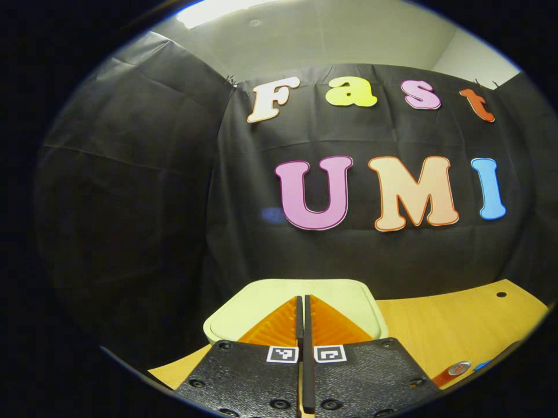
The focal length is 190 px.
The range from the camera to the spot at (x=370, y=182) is 58.8 cm.
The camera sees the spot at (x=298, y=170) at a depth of 69.5 cm.
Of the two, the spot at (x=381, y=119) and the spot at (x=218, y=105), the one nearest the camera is the spot at (x=381, y=119).
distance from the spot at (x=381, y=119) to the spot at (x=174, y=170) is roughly 82.5 cm
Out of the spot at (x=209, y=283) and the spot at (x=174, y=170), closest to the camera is the spot at (x=174, y=170).
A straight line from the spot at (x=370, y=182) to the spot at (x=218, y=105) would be 84.2 cm long.
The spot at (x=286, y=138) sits 72.2 cm from the camera.
